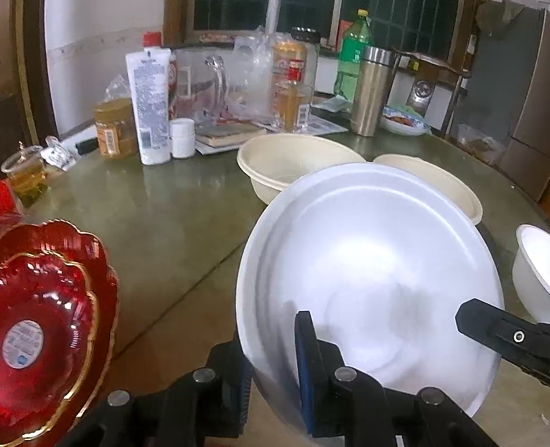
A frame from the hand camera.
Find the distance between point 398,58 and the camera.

Roughly 124 centimetres.

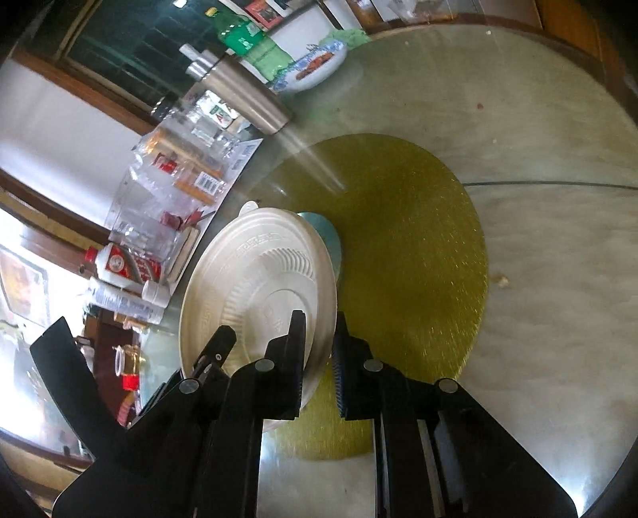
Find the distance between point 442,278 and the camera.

Roughly 14 centimetres.

